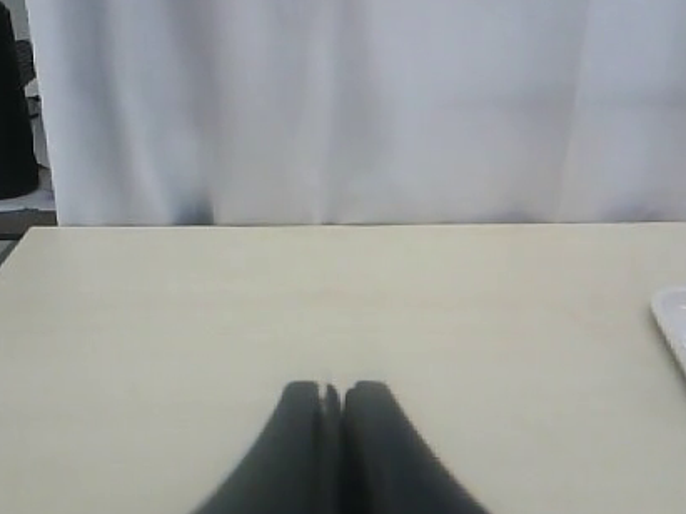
The z-distance from the camera to point [100, 169] is 68 cm.
The z-distance from the camera to point [621, 316] is 56 cm.
The z-distance from the camera to point [187, 229] is 70 cm.
